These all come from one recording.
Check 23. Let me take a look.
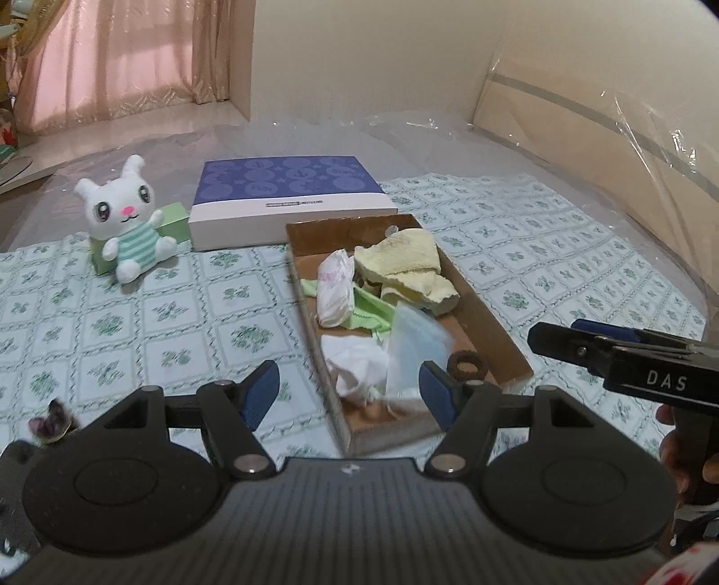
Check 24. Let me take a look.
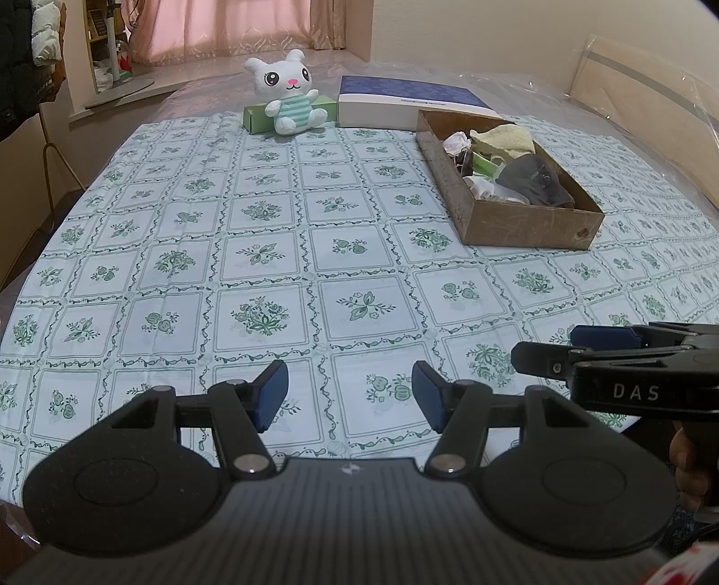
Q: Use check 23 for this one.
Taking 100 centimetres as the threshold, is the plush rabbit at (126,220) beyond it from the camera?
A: no
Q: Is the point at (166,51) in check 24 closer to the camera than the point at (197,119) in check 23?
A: no
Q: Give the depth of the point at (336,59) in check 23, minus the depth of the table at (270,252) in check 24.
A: 79.6 centimetres
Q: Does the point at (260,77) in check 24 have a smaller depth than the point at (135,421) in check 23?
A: no
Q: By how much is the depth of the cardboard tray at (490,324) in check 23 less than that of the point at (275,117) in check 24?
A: 18.6 centimetres
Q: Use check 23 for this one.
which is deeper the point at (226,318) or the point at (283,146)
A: the point at (283,146)
